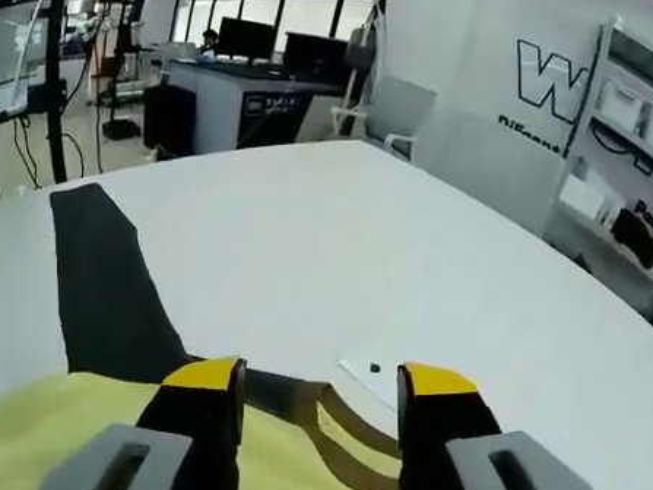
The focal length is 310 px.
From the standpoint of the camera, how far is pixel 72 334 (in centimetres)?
18.6

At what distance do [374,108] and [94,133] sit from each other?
279.0cm

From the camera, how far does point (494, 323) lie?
0.34 m

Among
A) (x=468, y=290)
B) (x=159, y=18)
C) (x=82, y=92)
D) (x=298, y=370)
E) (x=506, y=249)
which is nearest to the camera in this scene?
(x=298, y=370)

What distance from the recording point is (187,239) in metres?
0.33

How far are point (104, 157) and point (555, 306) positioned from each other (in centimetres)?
289.0

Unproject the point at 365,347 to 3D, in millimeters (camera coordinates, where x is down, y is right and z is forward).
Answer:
(95, 37, 274)

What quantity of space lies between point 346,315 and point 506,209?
893 mm

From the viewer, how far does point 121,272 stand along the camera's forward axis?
25.4 cm

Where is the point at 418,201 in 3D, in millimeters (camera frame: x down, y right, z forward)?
(-86, 185, 598)

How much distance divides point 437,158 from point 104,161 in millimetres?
2423

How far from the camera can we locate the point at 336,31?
2.89 m

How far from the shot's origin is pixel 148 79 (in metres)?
3.29

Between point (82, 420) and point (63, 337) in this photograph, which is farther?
point (63, 337)

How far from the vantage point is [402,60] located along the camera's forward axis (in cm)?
190.5

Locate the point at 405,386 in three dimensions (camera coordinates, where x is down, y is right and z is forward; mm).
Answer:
(44, 25, 87)

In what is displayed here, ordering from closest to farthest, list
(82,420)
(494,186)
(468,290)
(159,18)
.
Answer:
(82,420), (468,290), (494,186), (159,18)

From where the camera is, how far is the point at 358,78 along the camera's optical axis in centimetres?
209.5

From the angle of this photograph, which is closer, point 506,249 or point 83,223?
point 83,223

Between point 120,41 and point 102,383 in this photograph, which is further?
point 120,41

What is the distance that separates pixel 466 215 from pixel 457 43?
5.842ft

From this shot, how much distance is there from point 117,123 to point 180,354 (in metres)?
3.20

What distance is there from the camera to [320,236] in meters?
0.41
